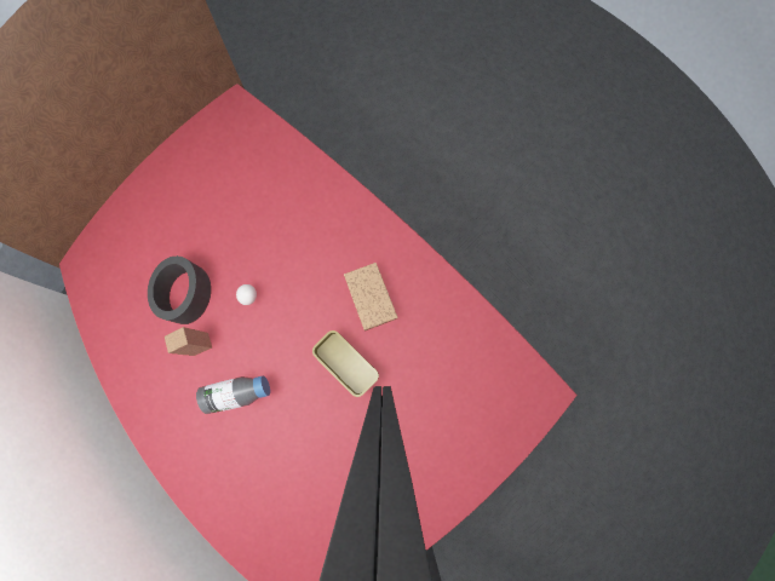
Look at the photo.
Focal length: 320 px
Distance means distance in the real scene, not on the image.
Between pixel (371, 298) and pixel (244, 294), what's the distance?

~185 millimetres

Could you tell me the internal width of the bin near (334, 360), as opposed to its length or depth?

~41 millimetres

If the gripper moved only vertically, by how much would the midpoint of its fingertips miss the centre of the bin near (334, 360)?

~56 millimetres

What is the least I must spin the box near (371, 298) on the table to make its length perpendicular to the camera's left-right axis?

~22°

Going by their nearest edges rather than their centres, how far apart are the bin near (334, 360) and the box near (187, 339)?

~170 millimetres

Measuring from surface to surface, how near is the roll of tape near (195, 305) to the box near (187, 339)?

~27 millimetres

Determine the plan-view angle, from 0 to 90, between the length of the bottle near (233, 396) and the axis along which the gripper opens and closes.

~15°

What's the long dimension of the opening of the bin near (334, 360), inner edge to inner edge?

~87 millimetres

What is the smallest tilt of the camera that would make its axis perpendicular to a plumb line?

~76°

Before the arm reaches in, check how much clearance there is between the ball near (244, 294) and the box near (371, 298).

~135 millimetres

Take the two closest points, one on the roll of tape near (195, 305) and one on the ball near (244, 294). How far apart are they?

~59 millimetres

